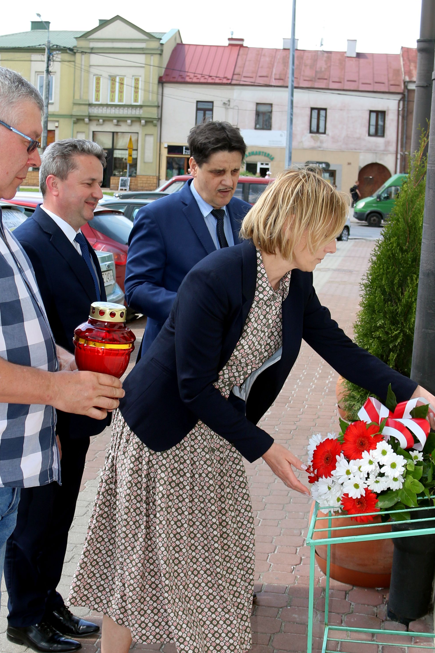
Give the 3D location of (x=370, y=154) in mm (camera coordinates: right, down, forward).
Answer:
(7867, -8819, 48682)

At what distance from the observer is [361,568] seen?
4413mm

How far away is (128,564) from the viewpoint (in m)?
3.05

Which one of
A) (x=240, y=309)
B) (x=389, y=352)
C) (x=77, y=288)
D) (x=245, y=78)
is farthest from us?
(x=245, y=78)

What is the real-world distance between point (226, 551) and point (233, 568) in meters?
0.06

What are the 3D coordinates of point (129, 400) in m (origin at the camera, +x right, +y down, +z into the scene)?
(-0.28, 0.23, 2.95)

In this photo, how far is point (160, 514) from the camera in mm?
2978

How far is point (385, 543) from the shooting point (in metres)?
4.33

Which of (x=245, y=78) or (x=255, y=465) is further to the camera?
(x=245, y=78)

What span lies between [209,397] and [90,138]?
5041 centimetres

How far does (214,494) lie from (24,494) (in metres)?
1.05

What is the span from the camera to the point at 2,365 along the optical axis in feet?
7.57

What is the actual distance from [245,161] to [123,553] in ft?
145

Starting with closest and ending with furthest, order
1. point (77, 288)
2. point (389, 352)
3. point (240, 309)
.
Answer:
point (240, 309)
point (77, 288)
point (389, 352)

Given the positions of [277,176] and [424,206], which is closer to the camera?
[277,176]

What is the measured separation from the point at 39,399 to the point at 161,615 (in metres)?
1.05

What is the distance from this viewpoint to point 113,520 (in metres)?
3.14

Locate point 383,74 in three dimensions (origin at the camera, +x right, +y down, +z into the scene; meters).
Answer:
(8.62, -13.07, 49.44)

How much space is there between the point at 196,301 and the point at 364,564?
2.17m

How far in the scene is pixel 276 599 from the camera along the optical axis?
4.32 metres

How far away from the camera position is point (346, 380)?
12.8ft

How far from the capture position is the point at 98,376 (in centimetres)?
246

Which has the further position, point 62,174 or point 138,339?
point 138,339
